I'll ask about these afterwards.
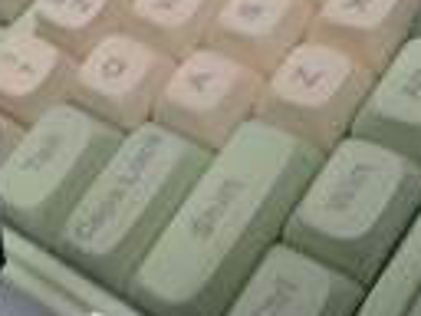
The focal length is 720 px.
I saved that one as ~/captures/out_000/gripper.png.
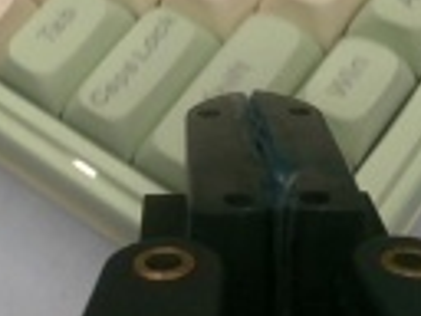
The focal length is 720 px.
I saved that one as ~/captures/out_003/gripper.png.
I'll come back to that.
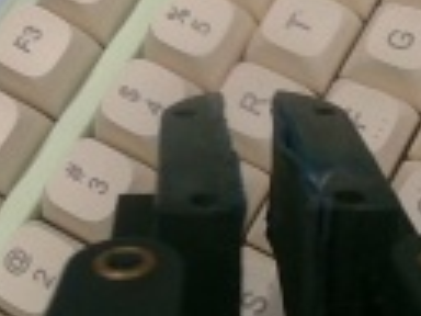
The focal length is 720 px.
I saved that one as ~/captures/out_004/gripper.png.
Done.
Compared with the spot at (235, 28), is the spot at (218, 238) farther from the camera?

nope

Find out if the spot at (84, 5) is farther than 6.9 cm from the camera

yep

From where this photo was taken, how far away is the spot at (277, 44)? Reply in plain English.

Approximately 13.9 cm.

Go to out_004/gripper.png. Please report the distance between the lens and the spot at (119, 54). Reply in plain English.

Estimated at 14.9 cm.

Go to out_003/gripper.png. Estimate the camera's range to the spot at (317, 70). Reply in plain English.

Somewhere near 13.9 cm.

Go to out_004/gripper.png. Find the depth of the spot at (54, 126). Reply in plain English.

The spot at (54, 126) sits about 14.6 cm away.

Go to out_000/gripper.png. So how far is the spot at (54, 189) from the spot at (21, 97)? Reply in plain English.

Straight line: 2.3 cm.

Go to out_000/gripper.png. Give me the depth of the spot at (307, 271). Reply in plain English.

11.5 cm or so.

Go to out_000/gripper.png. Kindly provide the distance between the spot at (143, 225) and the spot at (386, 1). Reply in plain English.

I'd say 6.2 cm.

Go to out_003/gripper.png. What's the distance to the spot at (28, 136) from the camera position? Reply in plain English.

14.7 cm.

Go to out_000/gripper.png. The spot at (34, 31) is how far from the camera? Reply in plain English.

I'd estimate 16.4 cm.

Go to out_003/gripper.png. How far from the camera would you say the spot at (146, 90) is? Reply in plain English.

Roughly 14.1 cm.

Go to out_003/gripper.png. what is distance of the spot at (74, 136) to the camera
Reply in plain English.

14.4 cm from the camera.

